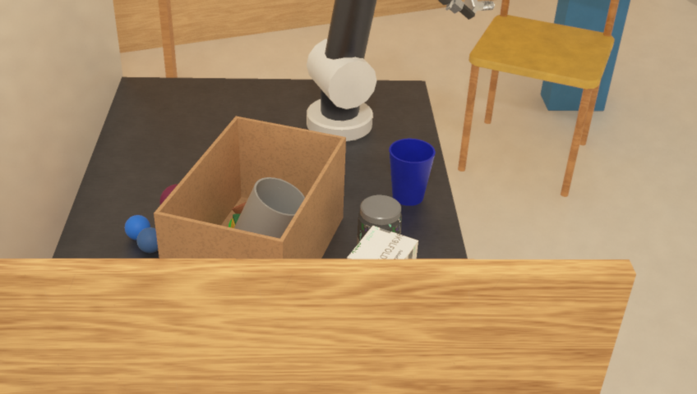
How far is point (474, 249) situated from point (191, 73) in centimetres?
159.4

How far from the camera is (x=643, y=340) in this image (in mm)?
2435

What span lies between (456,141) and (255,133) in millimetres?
1914

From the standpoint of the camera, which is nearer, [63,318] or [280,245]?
[63,318]

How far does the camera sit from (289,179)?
1.50 m

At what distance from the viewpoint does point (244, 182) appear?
5.045ft

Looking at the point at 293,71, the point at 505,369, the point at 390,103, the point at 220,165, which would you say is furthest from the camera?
the point at 293,71

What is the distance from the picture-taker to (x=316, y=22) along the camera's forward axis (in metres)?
4.12

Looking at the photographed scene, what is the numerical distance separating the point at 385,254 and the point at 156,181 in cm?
65.4

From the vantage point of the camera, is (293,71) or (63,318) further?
(293,71)

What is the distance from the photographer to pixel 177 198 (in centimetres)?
129.0

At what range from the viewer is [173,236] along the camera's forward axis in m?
1.25

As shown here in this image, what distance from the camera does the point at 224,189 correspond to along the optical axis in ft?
4.82

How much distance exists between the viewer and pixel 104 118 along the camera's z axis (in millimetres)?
1768

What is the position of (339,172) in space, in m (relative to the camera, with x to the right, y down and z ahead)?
(-0.016, -0.041, 1.427)

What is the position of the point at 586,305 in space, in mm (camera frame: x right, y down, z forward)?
(212, 97, 754)

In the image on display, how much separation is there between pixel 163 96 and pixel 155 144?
0.659 ft
